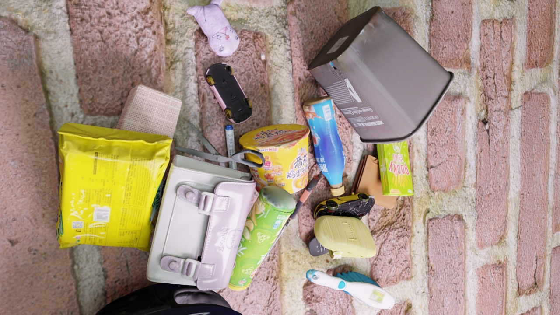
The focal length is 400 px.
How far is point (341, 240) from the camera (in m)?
0.843
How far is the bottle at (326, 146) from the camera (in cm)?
87.7
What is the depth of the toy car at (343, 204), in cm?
92.3
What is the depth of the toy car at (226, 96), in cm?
77.6
